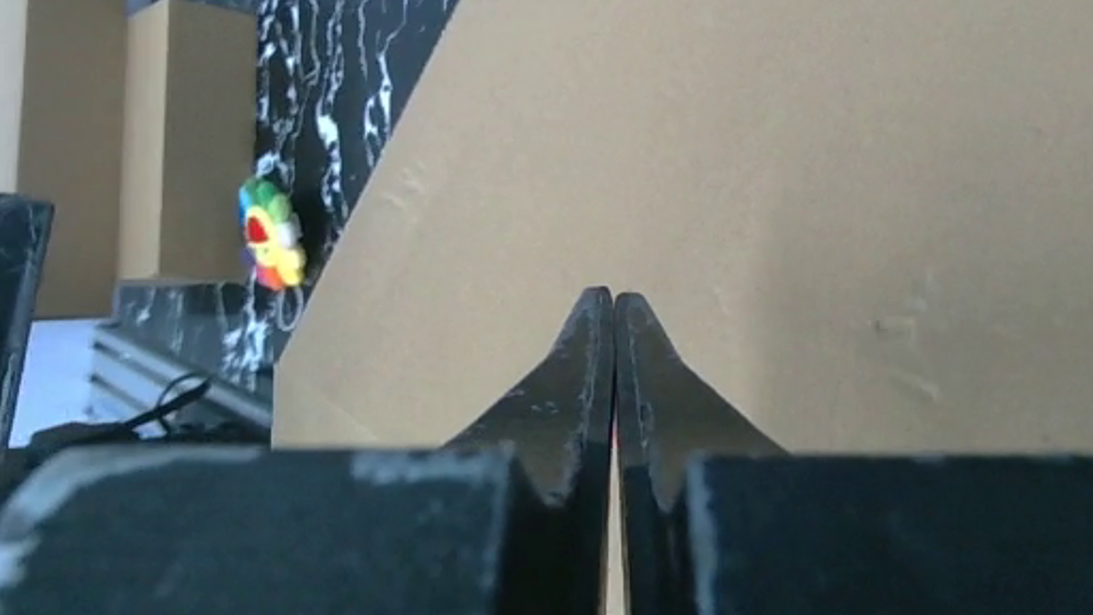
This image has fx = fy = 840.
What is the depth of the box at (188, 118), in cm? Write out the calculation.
True size ≈ 18.1 cm
Edges: (183, 280), (193, 2)
Size in the image = √((193 - 183)² + (280 - 2)²) = 278 px
Distance = focal length · true size / size in the image = 840 · 18.1 / 278 = 54.7 cm
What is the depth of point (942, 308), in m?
0.192
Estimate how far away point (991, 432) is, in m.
0.179
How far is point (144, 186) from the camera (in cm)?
53.8
